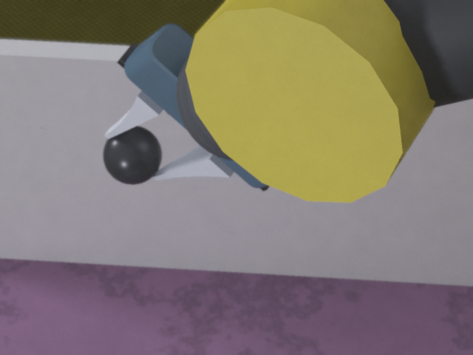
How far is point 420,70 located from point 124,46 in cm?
52.1

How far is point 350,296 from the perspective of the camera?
45.27 inches

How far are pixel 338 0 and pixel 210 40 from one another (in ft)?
0.199

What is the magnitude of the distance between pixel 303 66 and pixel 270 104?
3.1cm

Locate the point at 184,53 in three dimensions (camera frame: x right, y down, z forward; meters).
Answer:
(-0.029, -0.068, 0.666)

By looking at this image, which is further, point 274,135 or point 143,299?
point 143,299

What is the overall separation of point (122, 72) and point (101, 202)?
161mm

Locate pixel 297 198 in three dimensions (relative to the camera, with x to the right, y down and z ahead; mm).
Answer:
(55, 19, 1090)

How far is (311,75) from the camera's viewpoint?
50.8 centimetres

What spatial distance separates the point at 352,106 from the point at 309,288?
0.663m

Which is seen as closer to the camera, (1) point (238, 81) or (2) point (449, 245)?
(1) point (238, 81)

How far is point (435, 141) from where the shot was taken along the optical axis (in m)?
1.029

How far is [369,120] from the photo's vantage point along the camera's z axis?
508 millimetres

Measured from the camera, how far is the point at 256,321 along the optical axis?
112.7cm

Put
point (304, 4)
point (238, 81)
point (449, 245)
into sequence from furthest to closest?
1. point (449, 245)
2. point (238, 81)
3. point (304, 4)

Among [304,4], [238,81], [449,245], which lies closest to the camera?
[304,4]

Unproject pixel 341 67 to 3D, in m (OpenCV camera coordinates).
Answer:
(0.043, -0.045, 0.497)

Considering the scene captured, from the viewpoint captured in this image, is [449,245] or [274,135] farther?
[449,245]

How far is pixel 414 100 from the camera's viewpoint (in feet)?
1.678

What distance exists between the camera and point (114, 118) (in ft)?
3.392

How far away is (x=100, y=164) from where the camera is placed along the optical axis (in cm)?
107.5

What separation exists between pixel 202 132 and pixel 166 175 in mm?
153

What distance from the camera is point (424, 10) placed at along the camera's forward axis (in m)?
0.500
